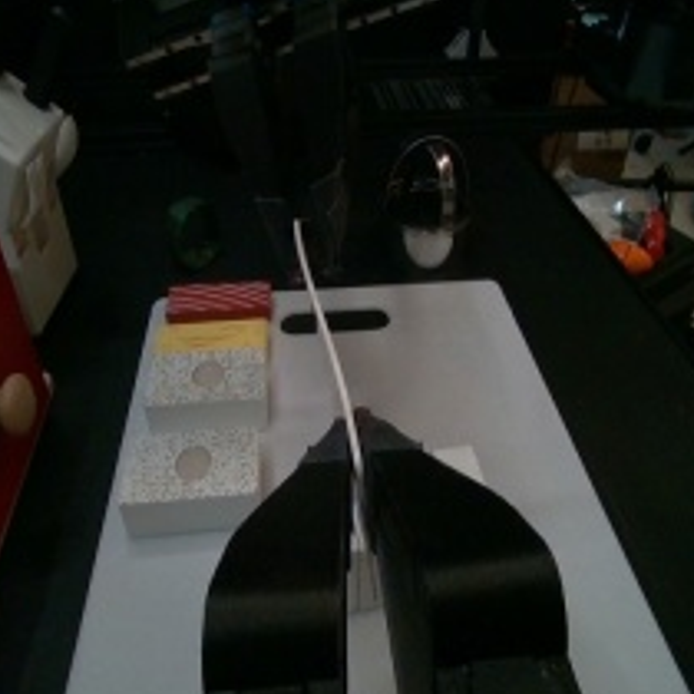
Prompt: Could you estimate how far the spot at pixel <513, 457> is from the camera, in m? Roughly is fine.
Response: 0.32 meters

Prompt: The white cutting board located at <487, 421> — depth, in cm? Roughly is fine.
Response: 34 centimeters

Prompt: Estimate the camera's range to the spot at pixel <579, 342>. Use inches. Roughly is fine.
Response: 15 inches

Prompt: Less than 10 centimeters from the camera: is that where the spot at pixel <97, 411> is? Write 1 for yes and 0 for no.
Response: 0

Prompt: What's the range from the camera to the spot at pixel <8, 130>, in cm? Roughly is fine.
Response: 33 centimeters

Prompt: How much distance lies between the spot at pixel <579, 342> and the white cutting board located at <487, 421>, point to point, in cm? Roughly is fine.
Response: 11 centimeters

